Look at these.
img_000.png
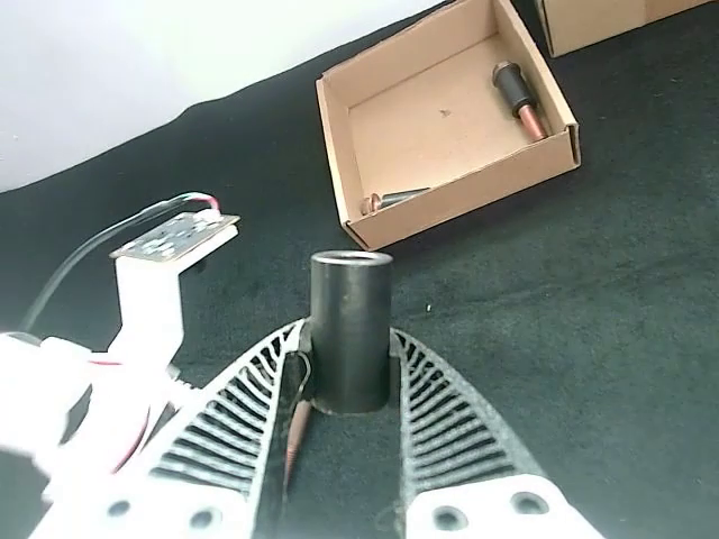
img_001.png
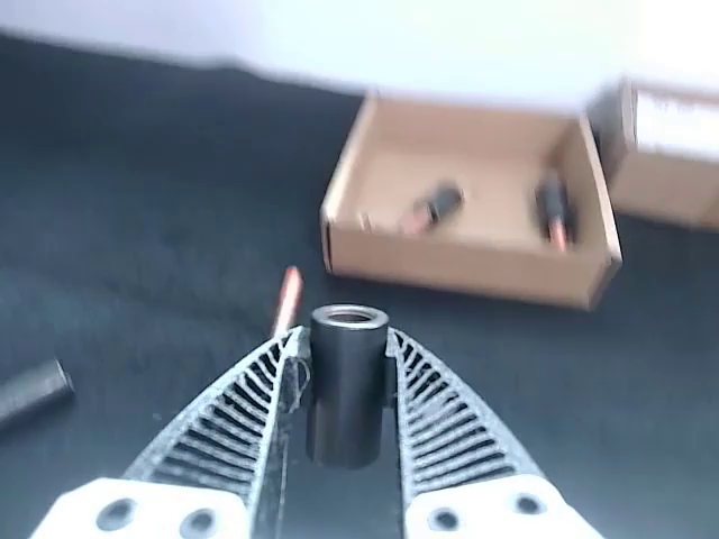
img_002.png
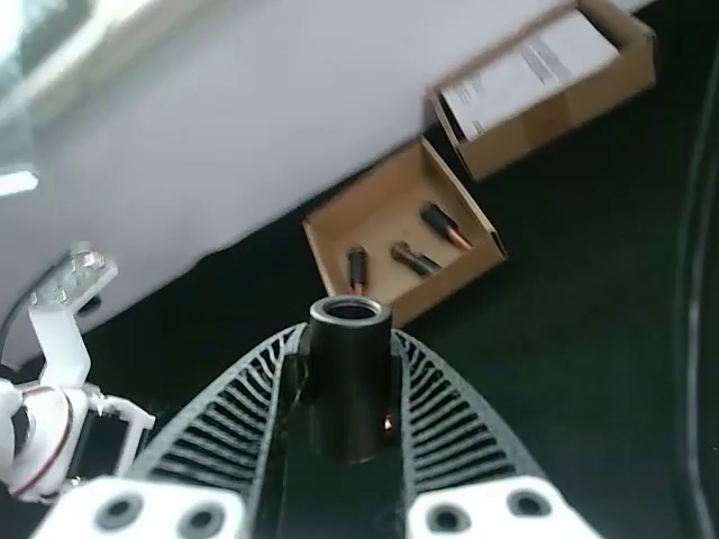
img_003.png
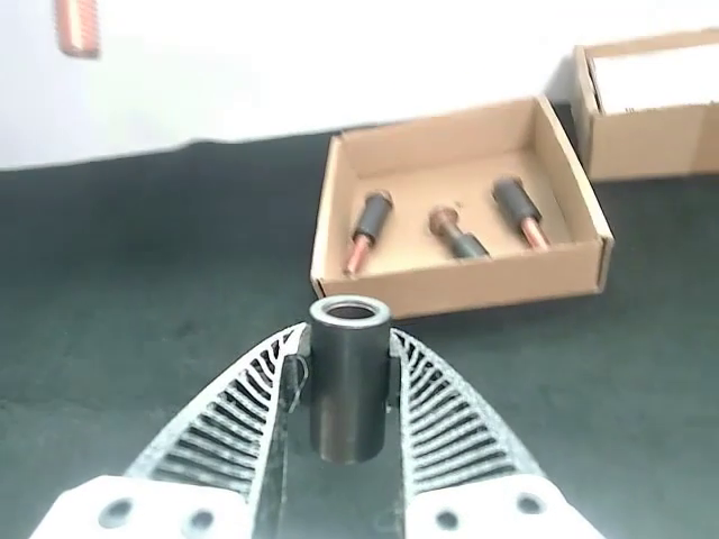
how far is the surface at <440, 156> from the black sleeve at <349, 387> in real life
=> 11.6in
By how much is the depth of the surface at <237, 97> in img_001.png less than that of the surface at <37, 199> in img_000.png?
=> 7.2in
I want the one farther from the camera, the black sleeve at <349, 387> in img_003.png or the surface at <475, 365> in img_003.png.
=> the surface at <475, 365> in img_003.png
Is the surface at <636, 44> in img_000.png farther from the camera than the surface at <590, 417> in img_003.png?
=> yes
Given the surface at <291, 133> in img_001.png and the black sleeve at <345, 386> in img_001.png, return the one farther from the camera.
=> the surface at <291, 133> in img_001.png
